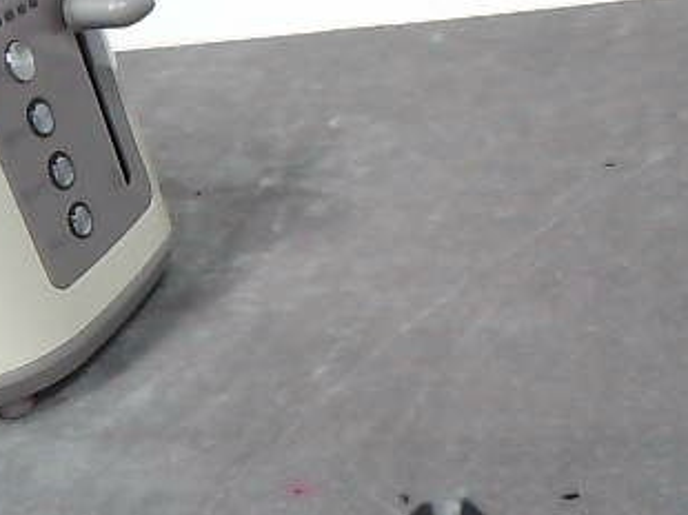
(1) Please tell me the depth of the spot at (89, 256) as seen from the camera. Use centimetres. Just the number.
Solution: 40
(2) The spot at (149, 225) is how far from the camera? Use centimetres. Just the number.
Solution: 44
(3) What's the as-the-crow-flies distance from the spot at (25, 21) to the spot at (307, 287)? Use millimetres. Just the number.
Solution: 152
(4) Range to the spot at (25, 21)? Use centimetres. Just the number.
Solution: 37
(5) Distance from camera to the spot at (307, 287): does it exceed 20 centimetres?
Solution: yep
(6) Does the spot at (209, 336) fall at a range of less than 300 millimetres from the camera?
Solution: nope
